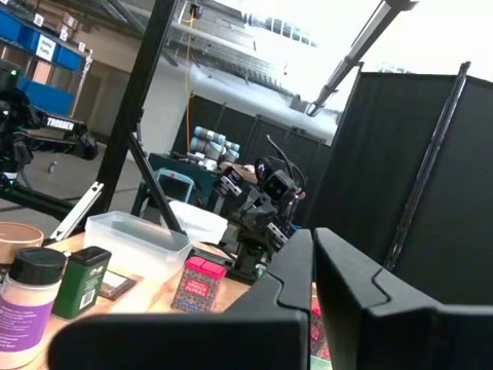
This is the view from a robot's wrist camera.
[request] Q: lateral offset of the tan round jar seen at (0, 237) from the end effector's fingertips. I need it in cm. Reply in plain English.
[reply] Lining my fingers up with the tan round jar seen at (0, 237) takes a sideways move of 30.0 centimetres left.
